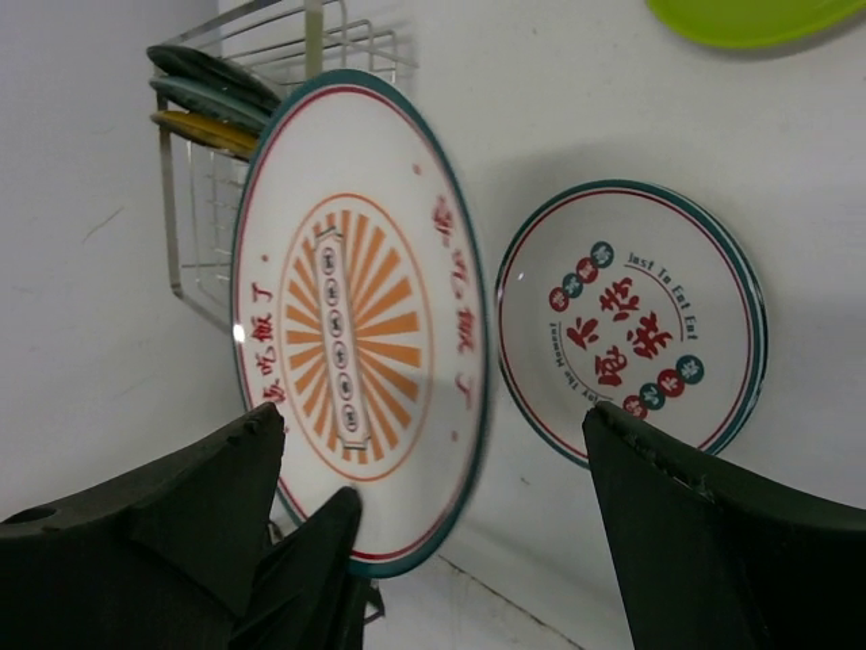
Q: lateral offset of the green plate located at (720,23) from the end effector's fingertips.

For the green plate located at (720,23): 13.8 cm right.

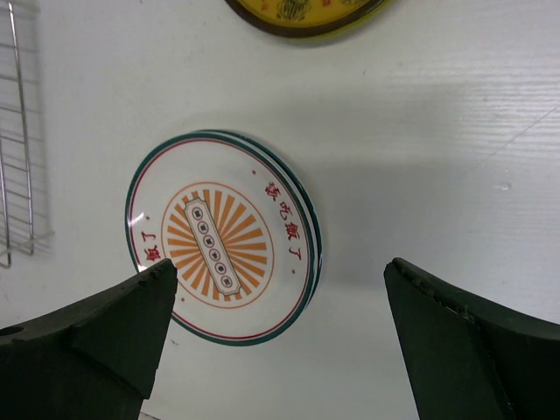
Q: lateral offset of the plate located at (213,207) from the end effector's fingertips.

For the plate located at (213,207): 5.5 cm left.

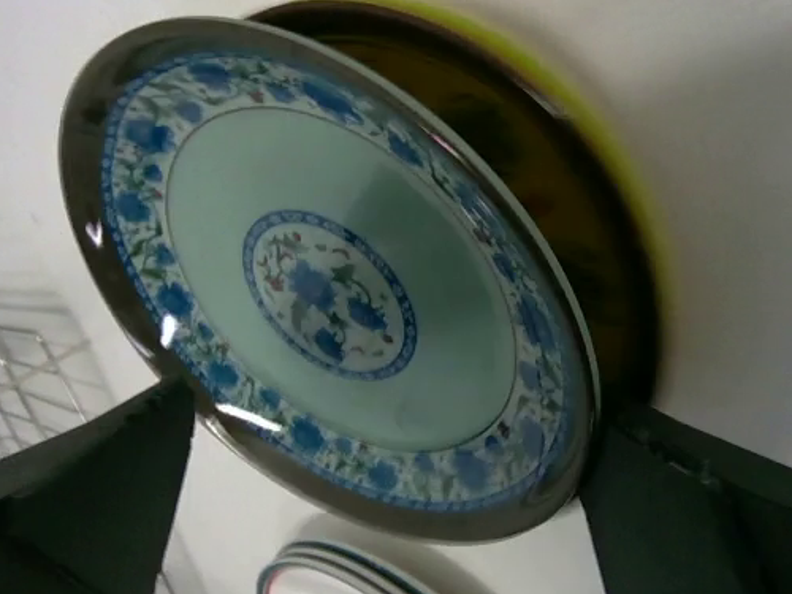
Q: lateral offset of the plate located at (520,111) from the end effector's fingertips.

For the plate located at (520,111): 3.1 cm right.

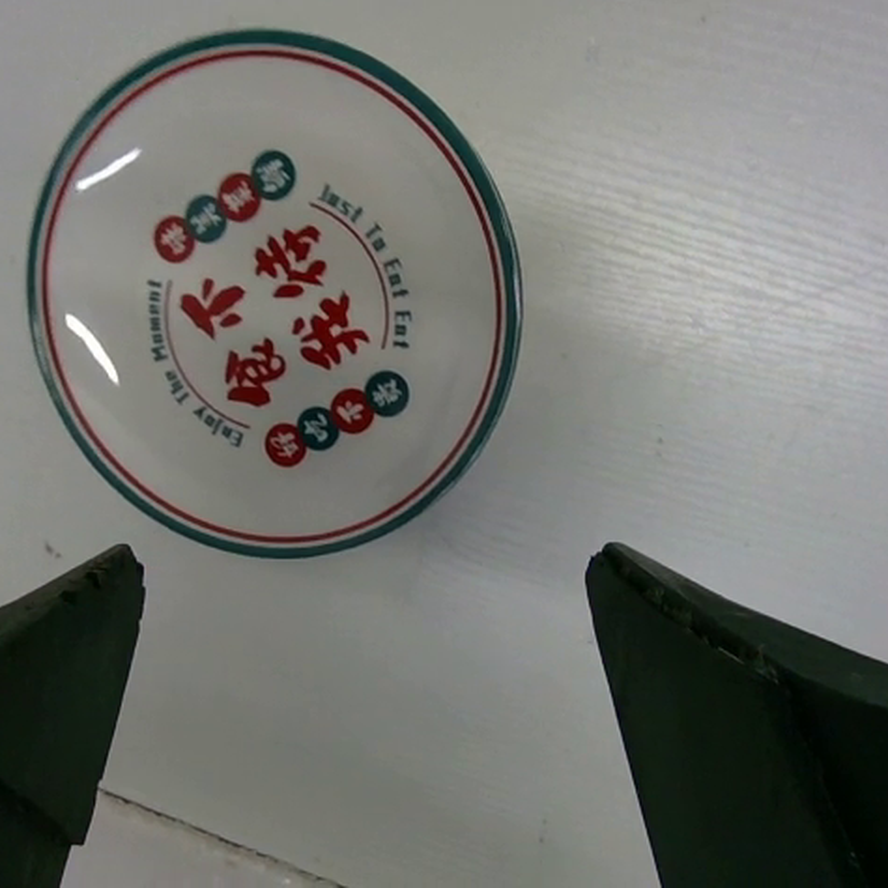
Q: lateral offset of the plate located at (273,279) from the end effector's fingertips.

For the plate located at (273,279): 3.1 cm left.

